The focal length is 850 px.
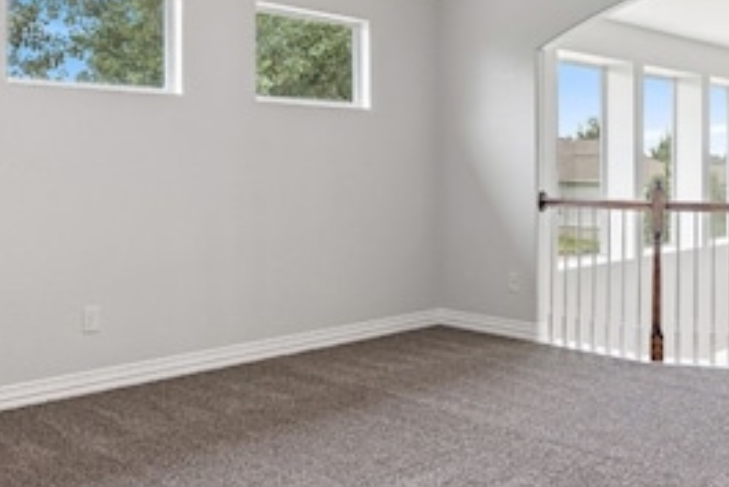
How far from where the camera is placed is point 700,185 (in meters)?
8.67

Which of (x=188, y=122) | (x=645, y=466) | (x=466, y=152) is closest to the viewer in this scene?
(x=645, y=466)

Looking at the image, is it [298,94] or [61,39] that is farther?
[298,94]

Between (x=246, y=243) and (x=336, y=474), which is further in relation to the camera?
(x=246, y=243)

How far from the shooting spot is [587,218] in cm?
712

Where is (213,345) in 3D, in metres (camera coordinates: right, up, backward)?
(-0.90, -0.60, -5.41)

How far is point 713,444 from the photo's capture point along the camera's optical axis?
3.72m

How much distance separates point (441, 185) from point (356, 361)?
1724 mm

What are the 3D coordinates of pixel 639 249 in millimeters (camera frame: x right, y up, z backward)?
(2421, -38, -7278)

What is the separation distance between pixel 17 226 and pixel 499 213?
316 centimetres

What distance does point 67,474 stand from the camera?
12.0 ft

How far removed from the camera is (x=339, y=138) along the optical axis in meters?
5.93

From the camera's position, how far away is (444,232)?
6.54 meters

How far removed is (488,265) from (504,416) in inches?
84.6

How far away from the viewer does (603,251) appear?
24.1 feet

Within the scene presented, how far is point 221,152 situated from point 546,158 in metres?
2.29

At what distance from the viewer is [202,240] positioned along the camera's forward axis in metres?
5.30

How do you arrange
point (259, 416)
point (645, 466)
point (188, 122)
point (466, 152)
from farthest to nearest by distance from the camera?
point (466, 152)
point (188, 122)
point (259, 416)
point (645, 466)

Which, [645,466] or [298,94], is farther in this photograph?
[298,94]

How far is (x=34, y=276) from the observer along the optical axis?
15.3 ft

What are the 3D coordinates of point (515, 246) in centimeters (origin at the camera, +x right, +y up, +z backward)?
(110, -1, -602)

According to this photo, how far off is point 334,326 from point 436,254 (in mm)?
1076

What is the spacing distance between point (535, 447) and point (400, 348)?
2.11m
